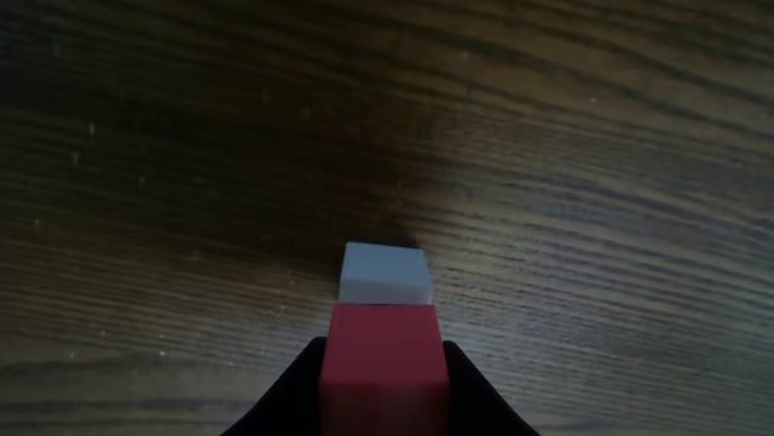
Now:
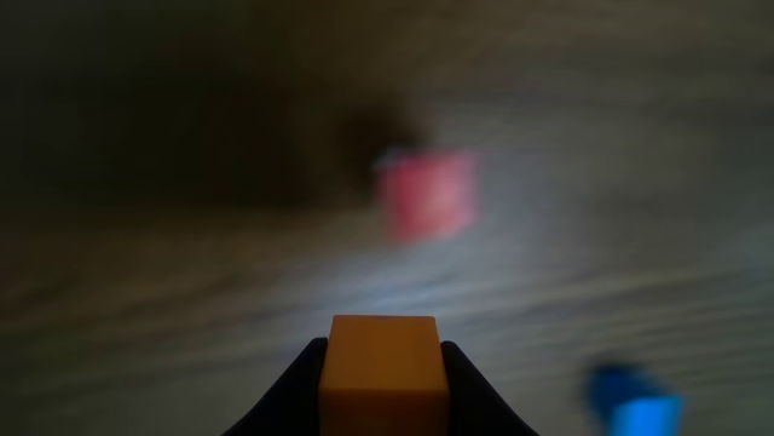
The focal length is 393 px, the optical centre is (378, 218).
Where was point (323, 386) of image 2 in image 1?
on the gripper
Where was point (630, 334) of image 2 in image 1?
out of view
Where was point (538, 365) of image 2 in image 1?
out of view
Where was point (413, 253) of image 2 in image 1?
hidden
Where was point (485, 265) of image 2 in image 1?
hidden
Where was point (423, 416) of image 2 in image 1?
on the gripper
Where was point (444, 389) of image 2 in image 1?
on the gripper
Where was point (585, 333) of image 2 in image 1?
out of view
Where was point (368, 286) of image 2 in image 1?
hidden
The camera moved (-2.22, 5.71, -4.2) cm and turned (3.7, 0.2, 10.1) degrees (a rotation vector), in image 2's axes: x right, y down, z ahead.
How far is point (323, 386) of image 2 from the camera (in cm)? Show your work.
In image 1: it moves with the camera, so can't triangulate
Depth ~ 7.4 cm
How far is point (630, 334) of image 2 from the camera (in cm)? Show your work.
In image 1: out of view, so can't triangulate
Depth ~ 22.0 cm
